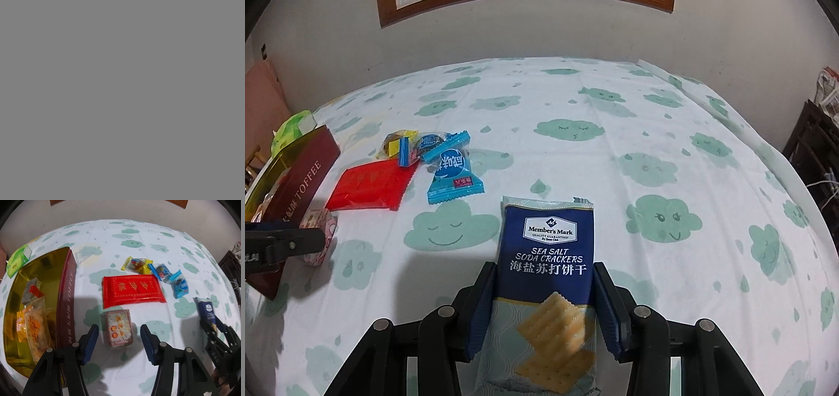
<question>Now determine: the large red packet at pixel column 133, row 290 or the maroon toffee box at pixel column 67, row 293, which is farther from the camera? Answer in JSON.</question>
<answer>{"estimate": "large red packet"}</answer>
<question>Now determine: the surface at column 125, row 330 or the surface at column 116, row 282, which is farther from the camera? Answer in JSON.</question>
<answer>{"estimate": "surface at column 116, row 282"}</answer>
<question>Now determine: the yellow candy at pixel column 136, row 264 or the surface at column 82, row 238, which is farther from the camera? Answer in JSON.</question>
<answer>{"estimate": "surface at column 82, row 238"}</answer>
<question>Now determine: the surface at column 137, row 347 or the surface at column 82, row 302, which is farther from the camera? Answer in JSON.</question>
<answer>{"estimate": "surface at column 82, row 302"}</answer>
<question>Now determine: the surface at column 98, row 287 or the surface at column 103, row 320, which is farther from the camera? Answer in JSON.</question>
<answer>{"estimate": "surface at column 98, row 287"}</answer>
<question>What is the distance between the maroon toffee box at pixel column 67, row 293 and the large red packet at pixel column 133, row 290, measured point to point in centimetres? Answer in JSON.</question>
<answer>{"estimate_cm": 10.4}</answer>
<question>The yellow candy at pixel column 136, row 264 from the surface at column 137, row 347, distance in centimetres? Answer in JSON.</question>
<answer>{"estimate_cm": 14.5}</answer>
